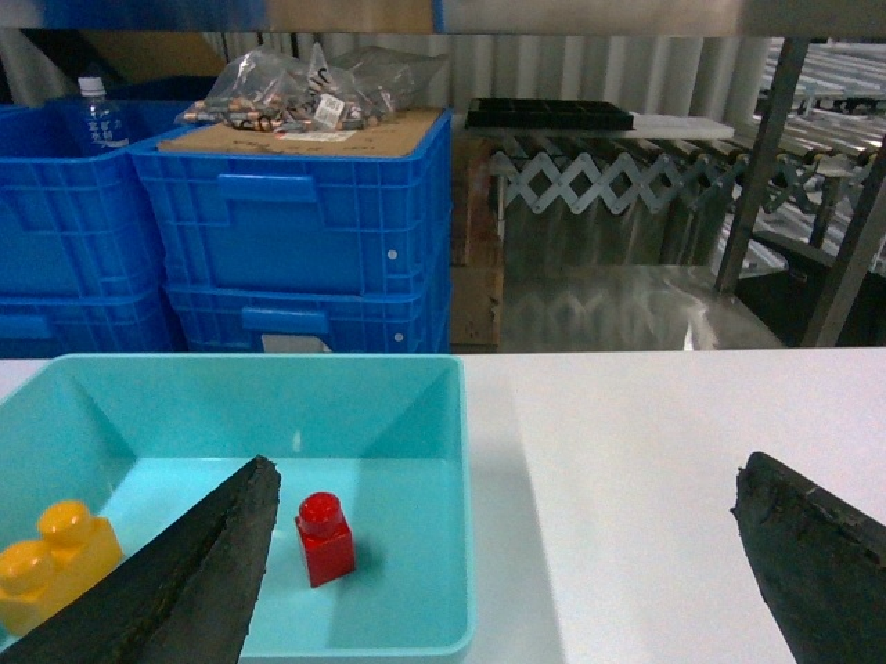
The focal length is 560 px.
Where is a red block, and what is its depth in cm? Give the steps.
Pixel: (323, 541)
Edges: (302, 543), (350, 532)
Span in pixels = sqrt((350 - 302)^2 + (543 - 532)^2) = 49 px
Real span ≈ 3.1 cm
Distance = focal length * real span / span in pixels = 560 * 3.1 / 49 = 35.4 cm
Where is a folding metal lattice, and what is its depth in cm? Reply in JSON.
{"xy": [611, 181], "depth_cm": 151.6}
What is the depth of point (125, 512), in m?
0.420
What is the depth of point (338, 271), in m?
0.642
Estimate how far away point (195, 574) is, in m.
0.070
